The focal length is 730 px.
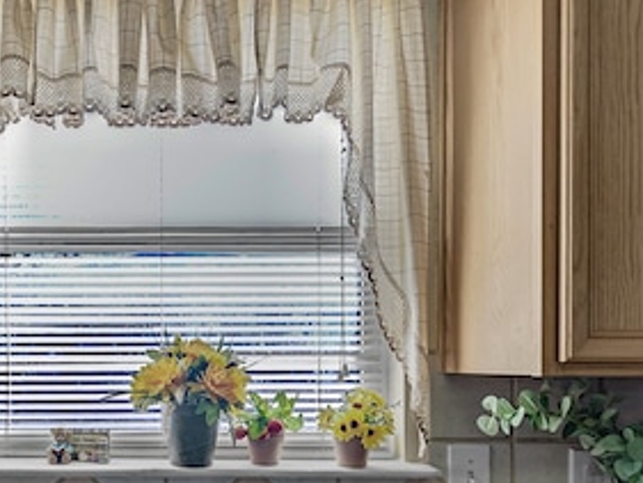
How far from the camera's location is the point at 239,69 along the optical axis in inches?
57.2

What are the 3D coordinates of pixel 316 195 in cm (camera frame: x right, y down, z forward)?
(-2, -9, 159)

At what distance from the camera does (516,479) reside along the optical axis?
149 cm

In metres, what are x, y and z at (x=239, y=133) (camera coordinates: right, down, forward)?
(-0.18, -0.22, 1.57)

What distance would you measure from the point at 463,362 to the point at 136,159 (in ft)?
2.50

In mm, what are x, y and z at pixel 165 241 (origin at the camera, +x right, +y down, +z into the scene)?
(-322, 0, 1508)

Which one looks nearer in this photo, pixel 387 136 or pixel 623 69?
pixel 623 69

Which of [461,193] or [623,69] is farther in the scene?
[461,193]

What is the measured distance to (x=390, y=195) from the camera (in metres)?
1.46

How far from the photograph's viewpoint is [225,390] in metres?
1.32

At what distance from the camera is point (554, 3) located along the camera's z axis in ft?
3.99

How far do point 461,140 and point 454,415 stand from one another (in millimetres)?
519

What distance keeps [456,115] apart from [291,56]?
0.33m

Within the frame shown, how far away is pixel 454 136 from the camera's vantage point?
1.51 meters

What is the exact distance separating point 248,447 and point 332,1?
2.86 feet

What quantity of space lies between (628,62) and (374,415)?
68cm

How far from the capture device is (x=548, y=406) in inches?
53.9

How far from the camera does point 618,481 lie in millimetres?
1328

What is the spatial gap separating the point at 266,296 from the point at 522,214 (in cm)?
54

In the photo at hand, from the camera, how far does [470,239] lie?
141cm
